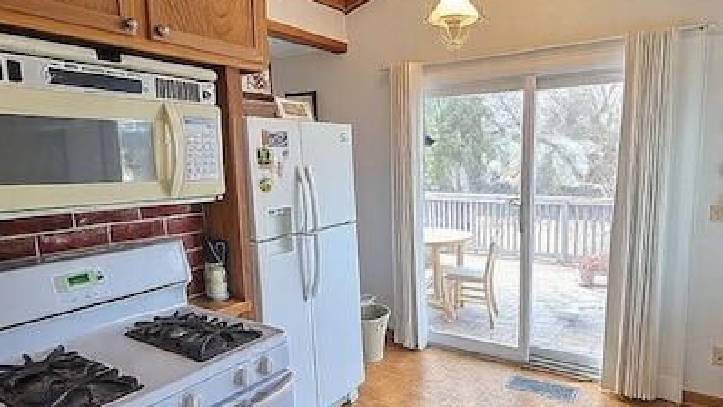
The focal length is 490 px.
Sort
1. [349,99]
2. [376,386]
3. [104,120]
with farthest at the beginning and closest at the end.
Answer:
1. [349,99]
2. [376,386]
3. [104,120]

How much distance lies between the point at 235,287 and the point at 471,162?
1928 mm

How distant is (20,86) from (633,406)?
10.2 ft

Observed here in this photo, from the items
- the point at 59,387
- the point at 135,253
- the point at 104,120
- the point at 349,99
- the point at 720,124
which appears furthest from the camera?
the point at 349,99

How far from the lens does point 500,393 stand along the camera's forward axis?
286 centimetres

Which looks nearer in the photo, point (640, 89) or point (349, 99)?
point (640, 89)

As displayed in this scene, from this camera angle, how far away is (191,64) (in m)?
1.87

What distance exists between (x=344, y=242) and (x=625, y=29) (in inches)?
77.0

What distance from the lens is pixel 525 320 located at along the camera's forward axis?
10.5 ft

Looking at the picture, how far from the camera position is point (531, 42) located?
2.94m

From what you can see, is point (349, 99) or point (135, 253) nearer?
point (135, 253)

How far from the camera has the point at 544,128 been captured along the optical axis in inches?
120

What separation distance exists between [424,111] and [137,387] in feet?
8.78

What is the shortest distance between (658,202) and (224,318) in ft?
7.36

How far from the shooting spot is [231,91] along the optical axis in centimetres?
199

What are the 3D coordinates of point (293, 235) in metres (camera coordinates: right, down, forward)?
(-0.33, 0.16, 2.45)

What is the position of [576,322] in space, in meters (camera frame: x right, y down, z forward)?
(1.50, 0.83, 3.22)

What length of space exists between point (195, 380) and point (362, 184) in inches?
103

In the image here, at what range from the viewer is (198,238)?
2.18 m

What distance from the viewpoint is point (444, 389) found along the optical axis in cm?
295

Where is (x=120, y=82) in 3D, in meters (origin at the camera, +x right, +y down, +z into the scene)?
(-0.71, -0.36, 1.55)

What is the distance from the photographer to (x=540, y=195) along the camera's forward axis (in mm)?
3105
